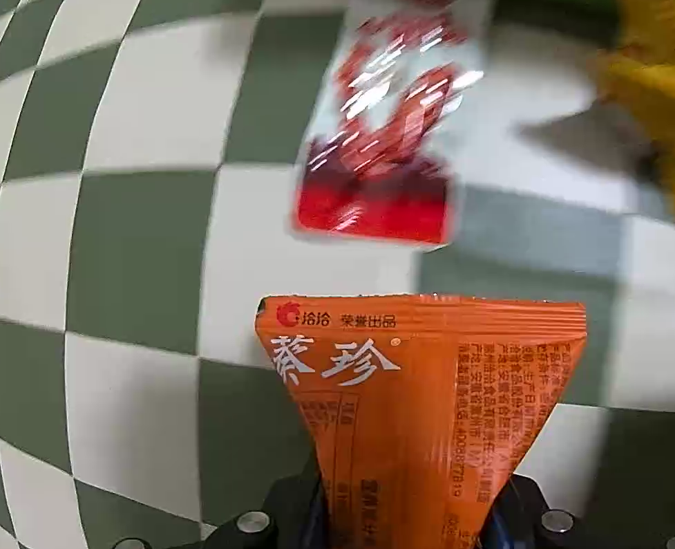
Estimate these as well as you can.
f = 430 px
Camera-to-point column 345, row 86 range (centimetres)?
Answer:
14.5 cm or so.
Is it point column 109, row 95 or the orange snack packet at pixel column 418, row 413 that's farther from the camera?
Answer:
The more distant is point column 109, row 95.
Not the pixel distance, the real one: how far is the orange snack packet at pixel column 418, row 413 from point column 109, row 95 (centimetres)?
Answer:
About 19.1 cm.
What's the distance from my viewpoint to point column 255, row 215 (centimetres)?
Answer:
I'd say 15.0 cm.
How much further from the lens than point column 385, row 526 is point column 305, row 269 (centimetres)?
Answer:
6.6 cm behind.
What's the depth of point column 186, row 236 in this frame (centimetres)?
Answer:
I'd say 15.5 cm.
Quick sanity check: point column 173, row 76 more than 30 cm out from the camera?
Answer:
no
Can you estimate how far point column 173, row 76 is from point column 186, row 236 (centimetres)?
Answer:
I'd say 7.3 cm.
